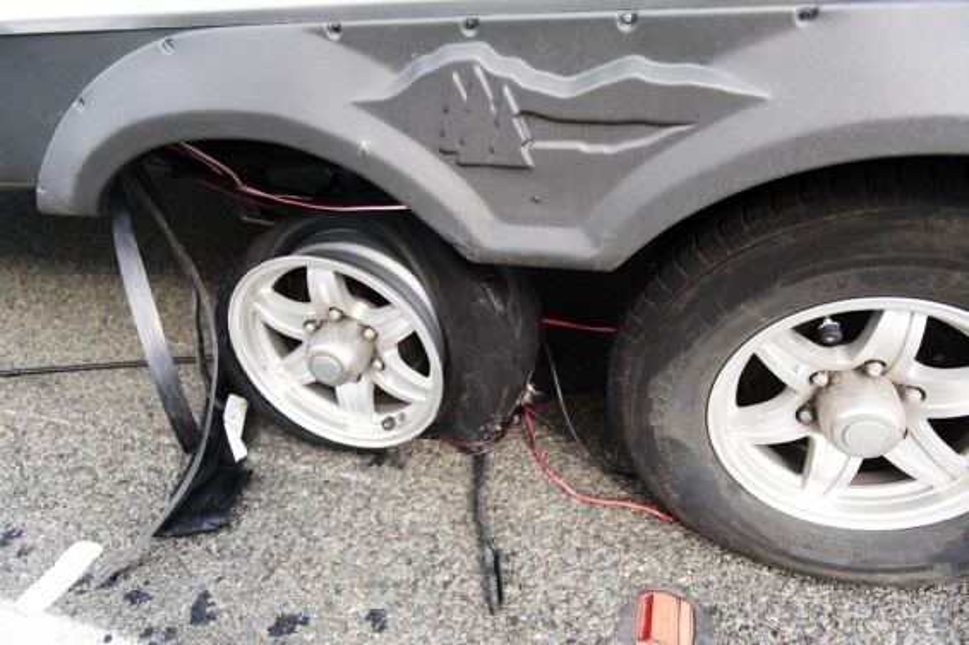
<question>The black plastic debris: how wide? Report lengths in m. Round it. Tell me briefly.</question>
<answer>0.1 m</answer>
<question>Would a ruler show the wheel hub cap at pixel [861, 414] as wider than 0.3 m?</question>
<answer>No.</answer>
<question>From where this photo was taken, how far away is the black plastic debris? Report lengths in m. Round it. Tell me briefly.</question>
<answer>Estimated at 1.7 m.</answer>
